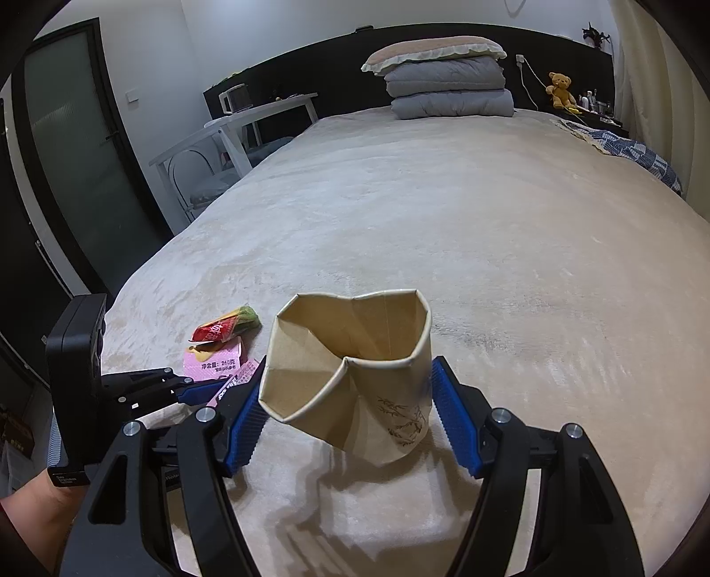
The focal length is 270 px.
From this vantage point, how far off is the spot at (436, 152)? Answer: 0.542 m.
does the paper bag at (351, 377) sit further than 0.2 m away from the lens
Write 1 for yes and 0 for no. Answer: 0
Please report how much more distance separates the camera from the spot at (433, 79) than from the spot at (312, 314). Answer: 0.781 m.
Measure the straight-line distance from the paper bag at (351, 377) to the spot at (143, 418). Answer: 0.275 m.
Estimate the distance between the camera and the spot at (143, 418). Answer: 0.208 m.
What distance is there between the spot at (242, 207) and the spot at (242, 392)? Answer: 0.542 m.
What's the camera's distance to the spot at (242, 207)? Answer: 0.539 m.
